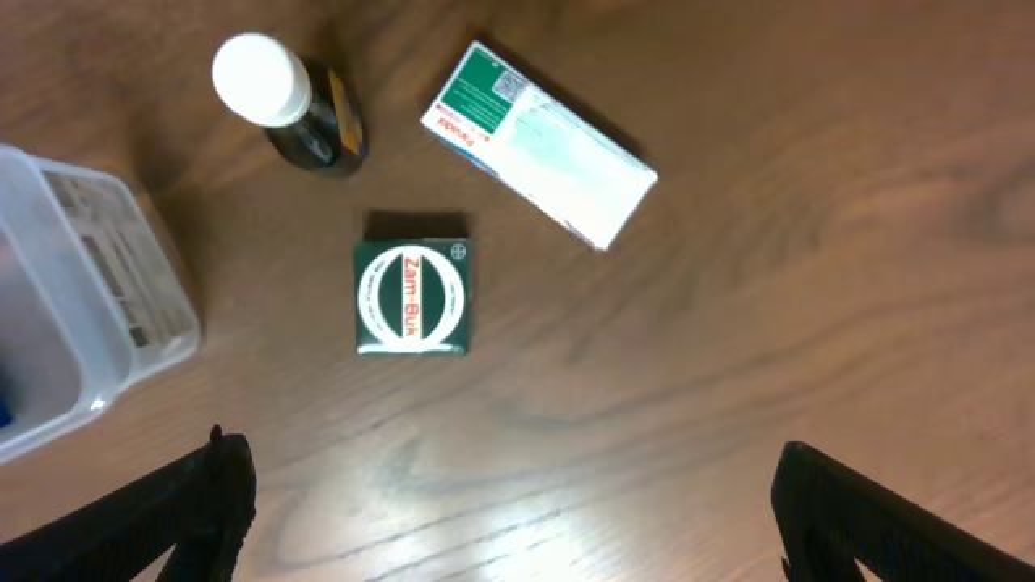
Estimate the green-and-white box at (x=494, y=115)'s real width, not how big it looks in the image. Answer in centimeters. 5.0 centimeters
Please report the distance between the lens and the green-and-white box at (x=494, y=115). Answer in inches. 10.7 inches
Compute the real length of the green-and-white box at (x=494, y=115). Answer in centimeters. 11.8 centimeters
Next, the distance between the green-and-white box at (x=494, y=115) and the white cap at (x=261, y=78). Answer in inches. 4.6 inches
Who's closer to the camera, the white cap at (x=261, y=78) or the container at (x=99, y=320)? the white cap
